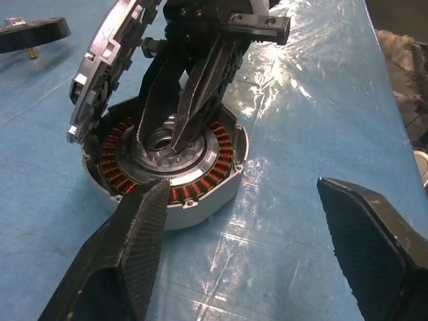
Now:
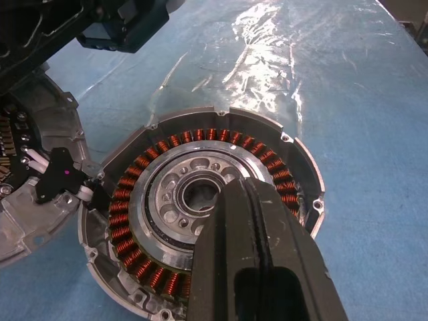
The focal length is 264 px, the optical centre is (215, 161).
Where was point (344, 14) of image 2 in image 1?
[334, 28]
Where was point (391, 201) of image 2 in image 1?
[306, 175]
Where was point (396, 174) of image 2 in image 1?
[318, 158]
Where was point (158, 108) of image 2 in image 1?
hidden
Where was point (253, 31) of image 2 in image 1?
hidden
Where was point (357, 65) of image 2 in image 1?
[325, 74]
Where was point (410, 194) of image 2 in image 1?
[322, 173]
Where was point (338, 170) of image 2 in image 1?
[276, 148]
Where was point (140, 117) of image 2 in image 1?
[137, 86]
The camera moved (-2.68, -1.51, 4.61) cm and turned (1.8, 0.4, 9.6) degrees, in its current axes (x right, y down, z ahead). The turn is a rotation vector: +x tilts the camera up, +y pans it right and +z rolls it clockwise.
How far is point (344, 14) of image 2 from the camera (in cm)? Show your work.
Same point in image 1: (334, 28)
Lens distortion: small
With the camera's turn undone = (334, 28) rotated by (-1.8, -0.4, -9.6) degrees = (307, 21)
Shift in x = 307 - 344 = -37 px
Pixels from centre = 307 - 215 = 92 px
Depth = (focal length * move right - pixels from centre * move ahead) / shift = (264 * (-2.68) - 92 * 4.61) / (-37) = (-707.52 - 424.12) / (-37) = -1131.64 / (-37) = 30.6 cm
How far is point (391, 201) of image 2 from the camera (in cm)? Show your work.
Same point in image 1: (306, 175)
Lens distortion: small
With the camera's turn undone = (306, 175) rotated by (-1.8, -0.4, -9.6) degrees = (306, 168)
Shift in x = 306 - 391 = -85 px
Pixels from centre = 306 - 215 = 91 px
Depth = (focal length * move right - pixels from centre * move ahead) / shift = (264 * (-2.68) - 91 * 4.61) / (-85) = (-707.52 - 419.51) / (-85) = -1127.03 / (-85) = 13.3 cm
